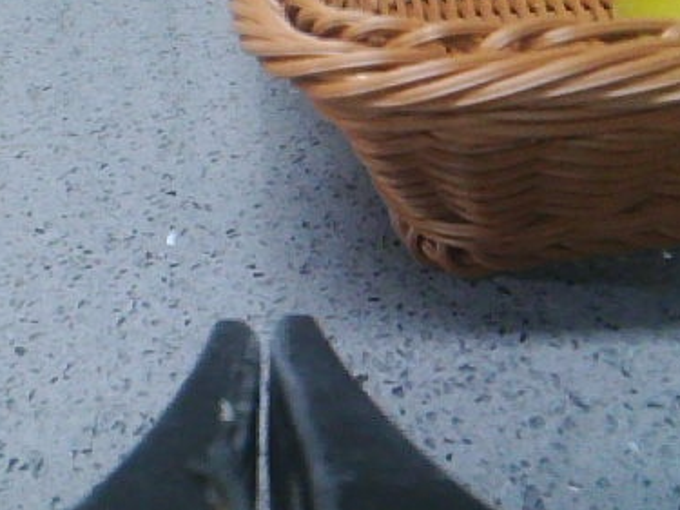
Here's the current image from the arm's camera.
### distance camera the point at x=646, y=318
Report lengths in cm.
Roughly 18.9 centimeters

### Quick one: depth of the point at x=58, y=24? Report lengths in cm.
Roughly 31.0 centimeters

### Give me the range from the camera to the point at x=557, y=273. Report lengths in cm.
Roughly 20.0 centimeters

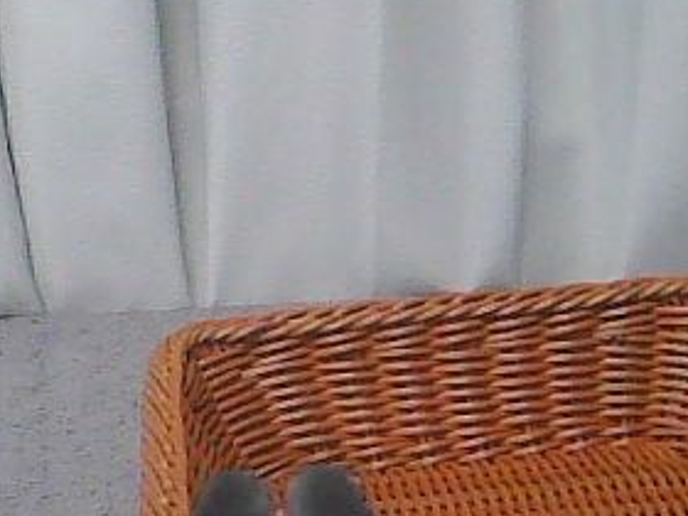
### distance camera the point at x=151, y=126
Report lengths in cm.
Roughly 61.6 centimeters

### Quick one: depth of the point at x=396, y=475? Report lengths in cm.
Roughly 46.4 centimeters

### Give me the range from the camera to the point at x=141, y=18. Report lengths in cm.
Roughly 59.4 centimeters

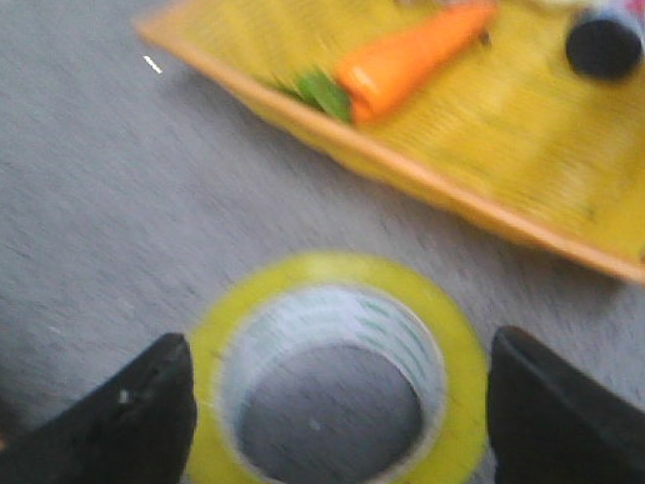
### distance camera the point at x=535, y=402
Report lengths in cm.
Roughly 9.3 centimeters

### Quick one: depth of the point at x=11, y=88? Report lengths in cm.
Roughly 39.4 centimeters

### Give me the range from the camera to the point at x=363, y=35. Report lengths in cm.
Roughly 41.1 centimeters

